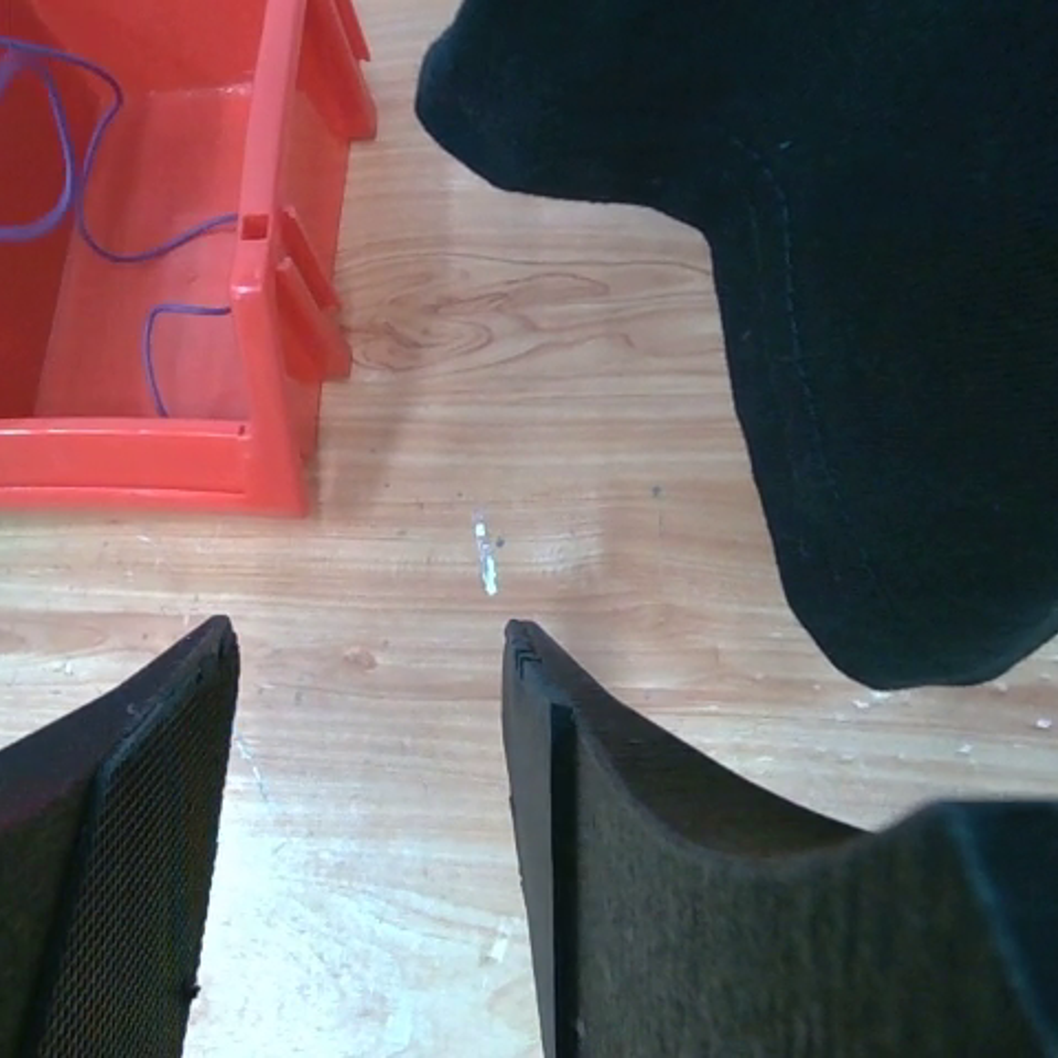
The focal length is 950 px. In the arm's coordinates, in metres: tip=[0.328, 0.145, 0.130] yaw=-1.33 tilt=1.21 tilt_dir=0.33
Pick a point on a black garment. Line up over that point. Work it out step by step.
Black garment: at (1012, 192)
Going straight down, the gripper lands at: (486, 736)
Error right in the picture ≈ 0.071 m
Error up in the picture ≈ 0.018 m
Picture right, in the arm's axes = (cos(yaw), sin(yaw)) = (cos(-1.33), sin(-1.33)) = (0.238, -0.971)
Picture up, in the arm's axes = (-sin(yaw), cos(yaw)) = (0.971, 0.238)
Move = error right * picture right + error up * picture up = 0.071 * (0.238, -0.971) + 0.018 * (0.971, 0.238) = (0.034, -0.065) m
Target = tip + move = (0.328, 0.145) + (0.034, -0.065) = (0.362, 0.080) m
Length of the move = sqrt(0.034^2 + (-0.065)^2) = 0.073 m
Lined up already (within 0.02 m)? 0.073 >= 0.02, so no
